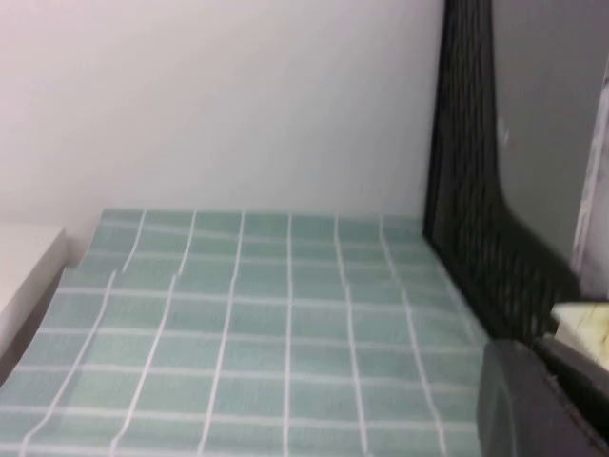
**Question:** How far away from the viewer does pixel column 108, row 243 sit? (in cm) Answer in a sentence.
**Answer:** From the viewpoint of this photo, pixel column 108, row 243 is 54.3 centimeters away.

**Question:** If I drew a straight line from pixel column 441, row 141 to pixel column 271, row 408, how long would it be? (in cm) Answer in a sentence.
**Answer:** The distance from pixel column 441, row 141 to pixel column 271, row 408 is 29.7 centimeters.

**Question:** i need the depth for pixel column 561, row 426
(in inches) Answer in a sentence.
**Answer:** The z-distance from the camera to pixel column 561, row 426 is 3.2 inches.

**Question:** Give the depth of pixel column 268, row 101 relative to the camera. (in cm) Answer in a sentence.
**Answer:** From the lens, pixel column 268, row 101 is about 56.0 centimeters away.

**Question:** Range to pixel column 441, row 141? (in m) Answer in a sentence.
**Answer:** The z-distance from the camera to pixel column 441, row 141 is 0.540 meters.

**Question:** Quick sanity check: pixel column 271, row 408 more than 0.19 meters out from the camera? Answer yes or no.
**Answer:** yes

